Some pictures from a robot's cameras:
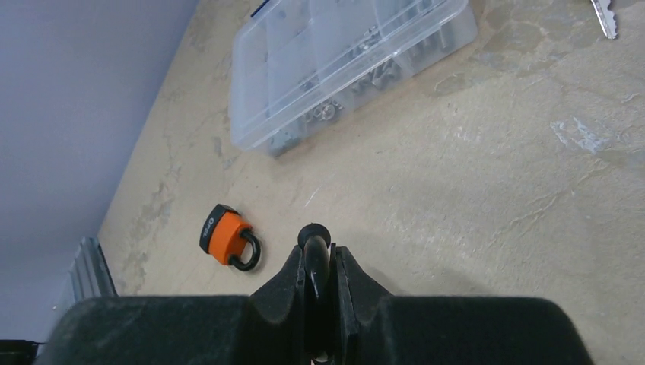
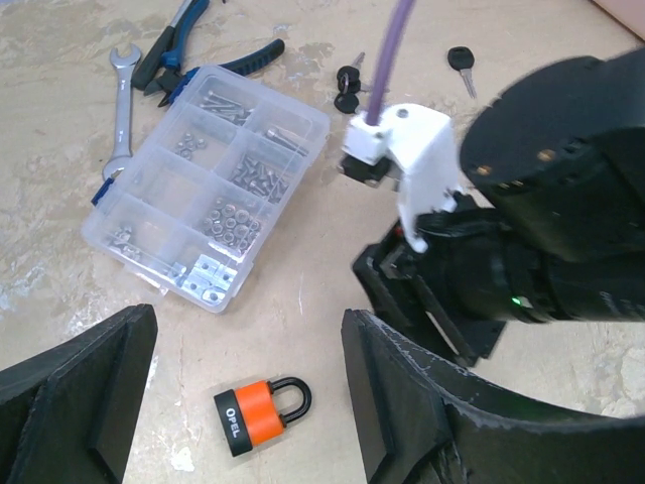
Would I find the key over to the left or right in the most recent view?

right

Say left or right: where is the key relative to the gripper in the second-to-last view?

right

